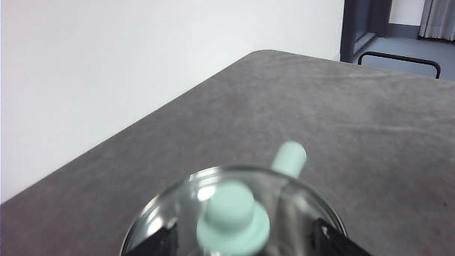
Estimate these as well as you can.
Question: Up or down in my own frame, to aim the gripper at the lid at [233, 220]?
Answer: Down

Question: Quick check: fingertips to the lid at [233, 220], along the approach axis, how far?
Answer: Approximately 82 millimetres

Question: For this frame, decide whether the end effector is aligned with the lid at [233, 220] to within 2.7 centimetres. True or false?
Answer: False

